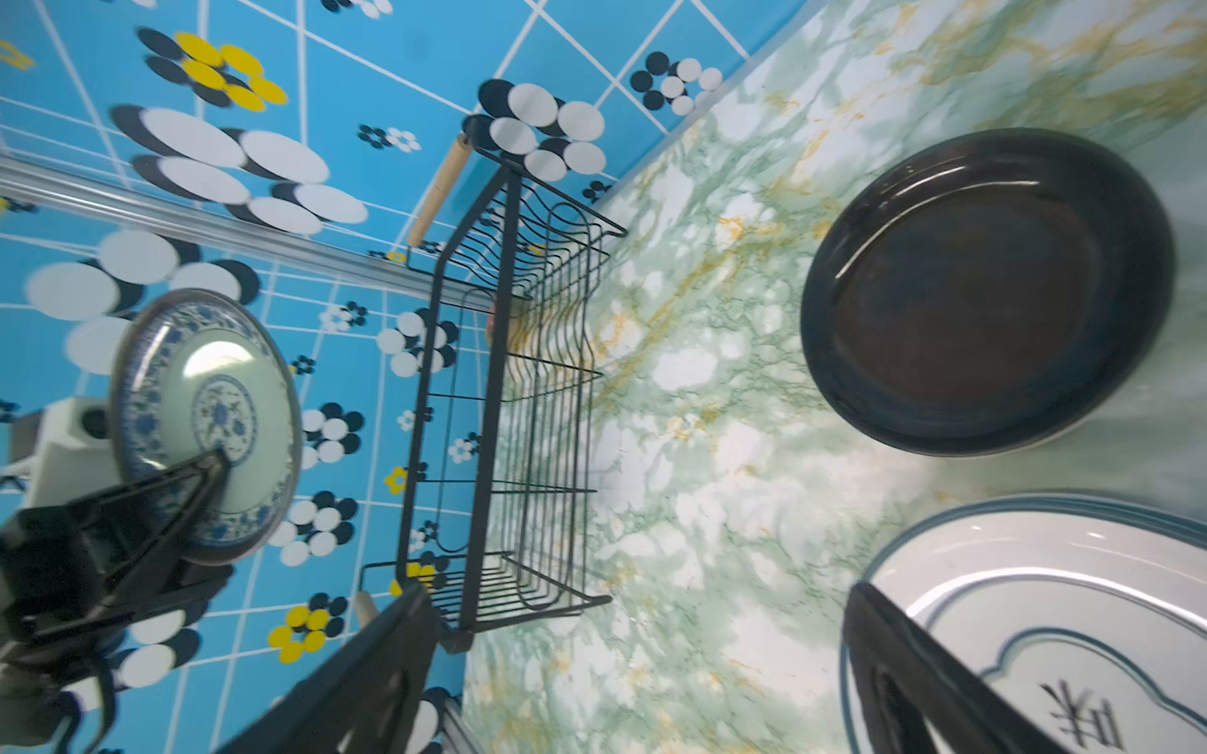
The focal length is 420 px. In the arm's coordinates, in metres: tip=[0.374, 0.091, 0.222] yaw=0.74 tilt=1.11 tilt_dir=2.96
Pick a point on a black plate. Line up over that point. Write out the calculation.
Black plate: at (986, 294)
Going straight down, the gripper lands at: (917, 558)
Offset right in the image ≈ 0.050 m
Offset up in the image ≈ 0.113 m
Image right, in the arm's axes = (cos(yaw), sin(yaw)) = (cos(0.74), sin(0.74)) = (0.738, 0.674)
Image up, in the arm's axes = (-sin(yaw), cos(yaw)) = (-0.674, 0.738)
Move = offset right × image right + offset up × image up = 0.050 × (0.738, 0.674) + 0.113 × (-0.674, 0.738) = (-0.039, 0.117) m
Goal = tip + move = (0.374, 0.091) + (-0.039, 0.117) = (0.335, 0.208) m
Distance to move = √((-0.039)² + 0.117²) = 0.123 m
Lined up before moving (within 0.02 m)? 0.123 ≥ 0.02, so no
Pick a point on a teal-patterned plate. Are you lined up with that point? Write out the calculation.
Teal-patterned plate: at (209, 418)
Going straight down, the gripper lands at: (917, 558)
Offset right in the image ≈ -0.291 m
Offset up in the image ≈ 0.076 m
Image right, in the arm's axes = (cos(yaw), sin(yaw)) = (cos(0.74), sin(0.74)) = (0.738, 0.674)
Image up, in the arm's axes = (-sin(yaw), cos(yaw)) = (-0.674, 0.738)
Move = offset right × image right + offset up × image up = -0.291 × (0.738, 0.674) + 0.076 × (-0.674, 0.738) = (-0.266, -0.140) m
Goal = tip + move = (0.374, 0.091) + (-0.266, -0.140) = (0.108, -0.049) m
Distance to move = √((-0.266)² + (-0.140)²) = 0.301 m
Lined up (within 0.02 m)? 0.301 ≥ 0.02, so no
